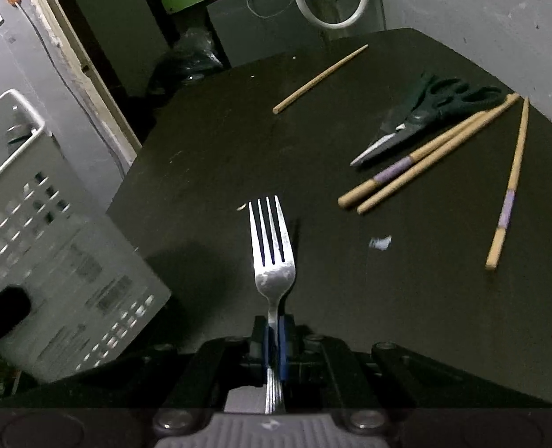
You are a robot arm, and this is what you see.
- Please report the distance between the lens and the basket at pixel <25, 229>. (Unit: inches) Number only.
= 5
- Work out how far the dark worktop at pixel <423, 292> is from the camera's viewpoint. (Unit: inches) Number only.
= 6
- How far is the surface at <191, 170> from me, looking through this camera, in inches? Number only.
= 13
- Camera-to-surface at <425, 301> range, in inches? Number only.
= 6
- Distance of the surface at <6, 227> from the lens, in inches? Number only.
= 5
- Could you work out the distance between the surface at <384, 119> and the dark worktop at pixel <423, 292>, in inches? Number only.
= 8
